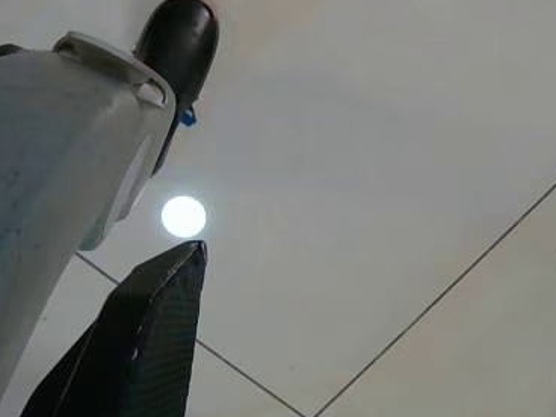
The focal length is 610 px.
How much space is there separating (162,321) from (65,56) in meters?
0.227

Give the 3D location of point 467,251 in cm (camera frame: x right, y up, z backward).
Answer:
(22.4, -5.1, -70.8)

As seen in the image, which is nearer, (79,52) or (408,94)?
(79,52)

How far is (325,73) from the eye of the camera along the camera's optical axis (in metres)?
0.630

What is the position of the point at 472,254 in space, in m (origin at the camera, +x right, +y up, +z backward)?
(0.229, -0.055, -0.708)

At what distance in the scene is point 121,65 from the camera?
0.961ft

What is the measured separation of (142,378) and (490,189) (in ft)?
2.156

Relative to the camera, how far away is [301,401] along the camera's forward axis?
76.5 centimetres

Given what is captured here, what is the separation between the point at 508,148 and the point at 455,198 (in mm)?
81

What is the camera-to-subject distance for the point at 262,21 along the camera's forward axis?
60.9cm

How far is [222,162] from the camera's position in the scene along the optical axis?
65.6cm

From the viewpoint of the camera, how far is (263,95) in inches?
25.02

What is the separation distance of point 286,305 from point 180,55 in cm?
30.9

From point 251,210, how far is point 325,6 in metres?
0.229

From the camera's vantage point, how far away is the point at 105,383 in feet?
0.247

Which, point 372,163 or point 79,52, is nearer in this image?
point 79,52

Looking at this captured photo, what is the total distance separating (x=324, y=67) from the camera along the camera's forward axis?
2.061 ft

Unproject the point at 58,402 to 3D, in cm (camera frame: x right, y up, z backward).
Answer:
(-2.5, -2.2, -7.4)

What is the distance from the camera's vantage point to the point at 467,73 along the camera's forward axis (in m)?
0.635

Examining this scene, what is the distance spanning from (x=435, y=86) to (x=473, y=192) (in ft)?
0.433
